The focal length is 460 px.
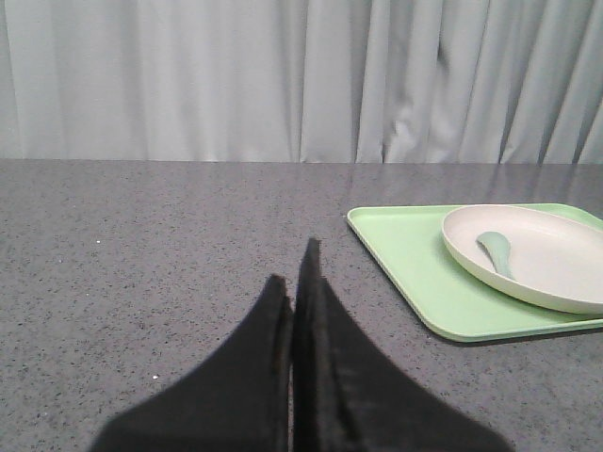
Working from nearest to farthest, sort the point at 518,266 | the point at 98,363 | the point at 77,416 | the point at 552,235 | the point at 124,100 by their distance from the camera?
the point at 77,416
the point at 98,363
the point at 518,266
the point at 552,235
the point at 124,100

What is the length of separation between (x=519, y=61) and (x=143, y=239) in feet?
2.452

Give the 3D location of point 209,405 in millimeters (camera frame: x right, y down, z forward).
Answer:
(-12, 27, 62)

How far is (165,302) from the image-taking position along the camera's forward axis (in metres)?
0.423

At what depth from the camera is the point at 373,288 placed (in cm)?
47.5

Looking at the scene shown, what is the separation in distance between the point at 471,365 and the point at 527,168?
0.665 meters

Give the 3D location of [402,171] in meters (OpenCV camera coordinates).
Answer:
(0.184, -0.061, 0.845)

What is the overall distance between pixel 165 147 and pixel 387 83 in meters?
0.404

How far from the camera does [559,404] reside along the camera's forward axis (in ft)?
1.156

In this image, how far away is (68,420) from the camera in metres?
0.302

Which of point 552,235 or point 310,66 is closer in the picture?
point 552,235

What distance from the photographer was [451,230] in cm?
57.7

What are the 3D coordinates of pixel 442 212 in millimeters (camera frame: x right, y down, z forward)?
(203, 11, 671)

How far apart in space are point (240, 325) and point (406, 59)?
80.4cm

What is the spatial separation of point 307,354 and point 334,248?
0.454 meters

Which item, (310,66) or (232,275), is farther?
(310,66)

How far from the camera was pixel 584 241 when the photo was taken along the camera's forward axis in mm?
590

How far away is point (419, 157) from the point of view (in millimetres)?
899

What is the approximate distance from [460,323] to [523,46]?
646mm

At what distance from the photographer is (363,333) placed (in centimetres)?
9.0

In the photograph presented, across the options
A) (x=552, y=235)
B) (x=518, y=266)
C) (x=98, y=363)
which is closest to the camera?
(x=98, y=363)

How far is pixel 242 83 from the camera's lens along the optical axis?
0.761 meters

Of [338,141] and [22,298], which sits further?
[338,141]
